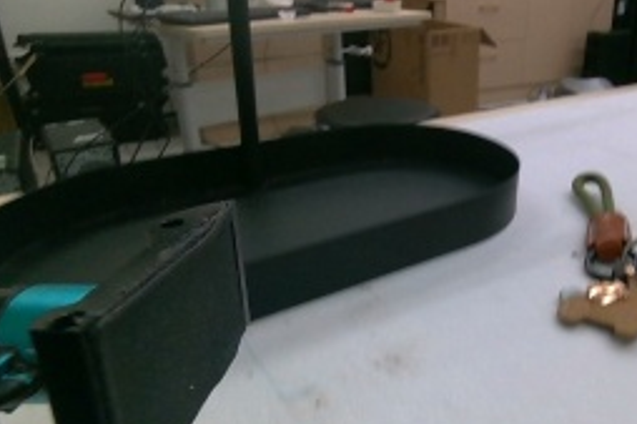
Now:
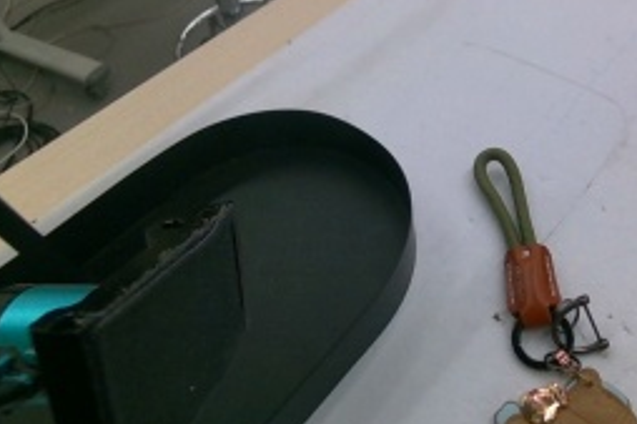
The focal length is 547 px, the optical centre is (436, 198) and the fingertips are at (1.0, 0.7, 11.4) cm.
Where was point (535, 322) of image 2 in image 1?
[608, 254]
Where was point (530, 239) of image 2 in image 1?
[611, 210]
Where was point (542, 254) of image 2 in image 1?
[621, 218]
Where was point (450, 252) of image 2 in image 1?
[543, 220]
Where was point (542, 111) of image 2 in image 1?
out of view
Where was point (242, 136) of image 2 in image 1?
[384, 142]
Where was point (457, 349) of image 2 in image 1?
[536, 262]
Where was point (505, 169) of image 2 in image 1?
[598, 185]
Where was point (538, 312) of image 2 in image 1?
[612, 246]
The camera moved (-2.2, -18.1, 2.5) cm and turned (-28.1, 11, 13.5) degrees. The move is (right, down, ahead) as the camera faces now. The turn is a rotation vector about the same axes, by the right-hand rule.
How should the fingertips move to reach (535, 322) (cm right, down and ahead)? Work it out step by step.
Same point in image 1: (608, 254)
Lens distortion: small
With the camera's turn undone = (608, 254) rotated by (28.1, -11, -13.5) degrees = (482, -53)
Shift in y = -53 - 322 = -375 px
Pixels from centre = -53 - 198 = -251 px
Depth = (focal length * move down - pixels from centre * move ahead) / shift = (547 * (-18.1) - (-251) * 2.5) / (-375) = (-9900.7 - (-627.5)) / (-375) = -9273.2 / (-375) = 24.7 cm
Right of the camera = (x - centre x) * depth / focal length = (535 - 436) * 24.7 / 547 = 4.5 cm
Down from the camera = (y - centre y) * depth / focal length = (322 - 198) * 24.7 / 547 = 5.6 cm
Offset = (right, down, depth) - fingertips = (4.5, 5.6, 24.7) - (1.0, 0.7, 11.4) = (3.5, 4.9, 13.3) cm
Between the fingers? no
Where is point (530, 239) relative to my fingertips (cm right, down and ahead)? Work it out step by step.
Same point in image 1: (611, 210)
Lens distortion: small
With the camera's turn undone = (611, 210) rotated by (28.1, -11, -13.5) degrees = (479, -106)
Shift in y = -106 - 239 = -345 px
Pixels from centre = -106 - 198 = -304 px
Depth = (focal length * move down - pixels from centre * move ahead) / shift = (547 * (-18.1) - (-304) * 2.5) / (-345) = (-9900.7 - (-760)) / (-345) = -9140.7 / (-345) = 26.5 cm
Right of the camera = (x - centre x) * depth / focal length = (530 - 436) * 26.5 / 547 = 4.6 cm
Down from the camera = (y - centre y) * depth / focal length = (239 - 198) * 26.5 / 547 = 2.0 cm
Offset = (right, down, depth) - fingertips = (4.6, 2.0, 26.5) - (1.0, 0.7, 11.4) = (3.6, 1.3, 15.1) cm
Between the fingers? no
